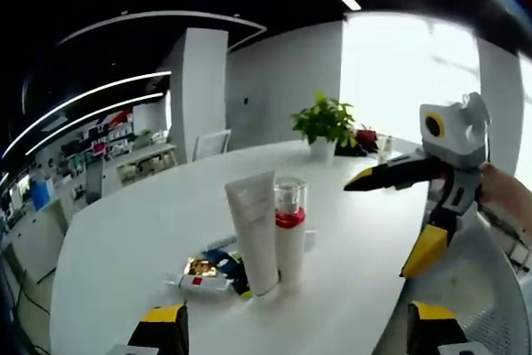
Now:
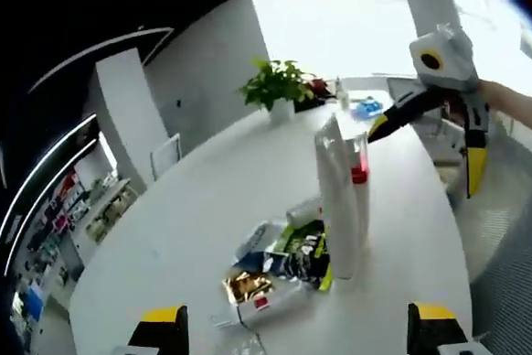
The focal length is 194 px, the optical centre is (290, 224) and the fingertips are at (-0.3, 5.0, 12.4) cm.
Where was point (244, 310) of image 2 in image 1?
[185, 279]
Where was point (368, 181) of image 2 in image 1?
[299, 228]
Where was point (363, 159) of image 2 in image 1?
[300, 211]
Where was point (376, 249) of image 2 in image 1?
[305, 290]
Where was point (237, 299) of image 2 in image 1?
[189, 273]
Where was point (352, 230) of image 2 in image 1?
[263, 262]
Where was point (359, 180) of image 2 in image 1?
[288, 225]
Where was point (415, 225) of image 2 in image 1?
[356, 285]
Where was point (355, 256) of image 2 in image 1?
[266, 283]
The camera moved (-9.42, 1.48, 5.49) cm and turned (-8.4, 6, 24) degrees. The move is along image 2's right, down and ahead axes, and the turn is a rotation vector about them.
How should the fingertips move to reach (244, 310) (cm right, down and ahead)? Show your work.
Match in image 1: (185, 279)
Lens distortion: too large to triangulate
Depth ≈ 20.2 cm
Right of the camera ≈ -5.3 cm
Down from the camera ≈ 9.9 cm
From the fingertips = (right, down, depth) − fingertips = (-5.3, 9.9, 20.2) − (-0.3, 5.0, 12.4) = (-5.0, 4.9, 7.8) cm
If I closed now, would that point be between the fingertips? no
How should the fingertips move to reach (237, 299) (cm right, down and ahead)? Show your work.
Match in image 1: (189, 273)
Lens distortion: too large to triangulate
Depth ≈ 24.1 cm
Right of the camera ≈ -7.3 cm
Down from the camera ≈ 10.2 cm
From the fingertips = (right, down, depth) − fingertips = (-7.3, 10.2, 24.1) − (-0.3, 5.0, 12.4) = (-7.0, 5.2, 11.7) cm
If I closed now, would that point be between the fingertips? no
